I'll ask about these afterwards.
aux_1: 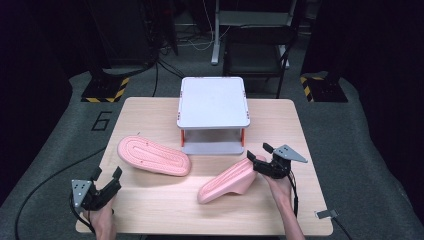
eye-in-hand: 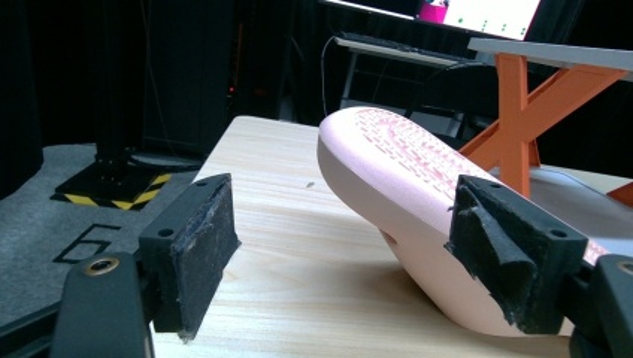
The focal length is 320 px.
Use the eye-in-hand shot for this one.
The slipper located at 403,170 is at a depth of 14.9 cm.
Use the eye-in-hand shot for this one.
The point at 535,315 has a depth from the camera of 6.8 cm.
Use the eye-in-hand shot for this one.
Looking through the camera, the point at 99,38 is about 109.8 cm away.
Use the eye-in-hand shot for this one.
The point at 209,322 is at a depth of 16.8 cm.
